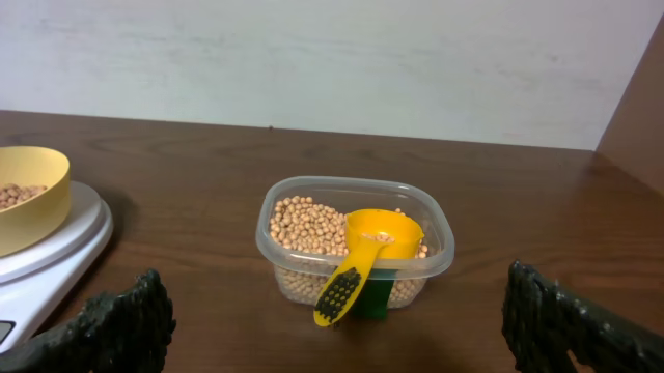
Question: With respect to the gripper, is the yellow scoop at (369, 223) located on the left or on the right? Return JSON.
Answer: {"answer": "right"}

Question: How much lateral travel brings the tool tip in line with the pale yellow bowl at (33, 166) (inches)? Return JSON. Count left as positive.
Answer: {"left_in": 10.8}

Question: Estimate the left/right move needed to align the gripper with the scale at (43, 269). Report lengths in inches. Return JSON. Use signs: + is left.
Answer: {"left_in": 9.0}

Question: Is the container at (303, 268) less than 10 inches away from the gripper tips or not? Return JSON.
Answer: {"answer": true}

